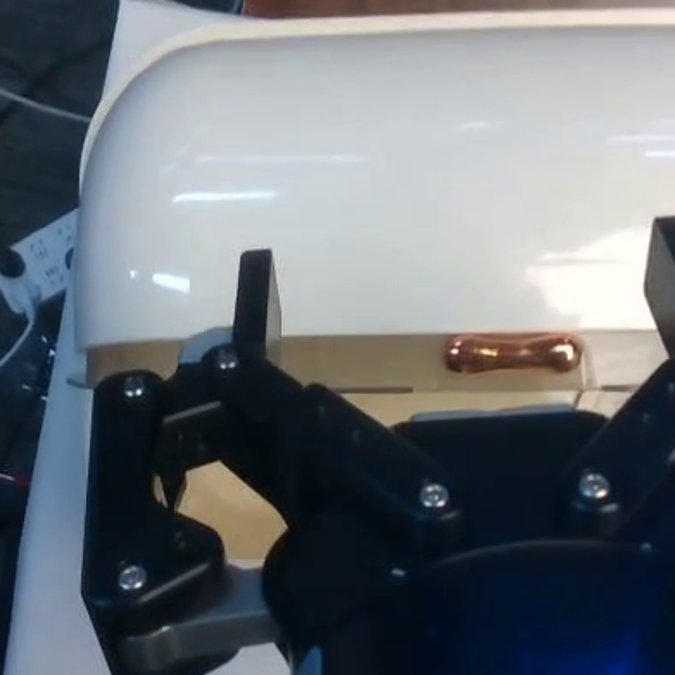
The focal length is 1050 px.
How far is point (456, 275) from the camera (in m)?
0.34
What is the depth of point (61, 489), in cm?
64.0
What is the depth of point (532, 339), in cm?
33.2
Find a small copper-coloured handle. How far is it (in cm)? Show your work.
Location: (479, 351)
Edges: (446, 354), (580, 352)
Span in pixels = sqrt((580 - 446)**2 + (354 - 352)**2) = 134 px
Real span ~ 4.2 cm
Distance = focal length * real span / span in pixels = 1050 * 4.2 / 134 = 32.9 cm
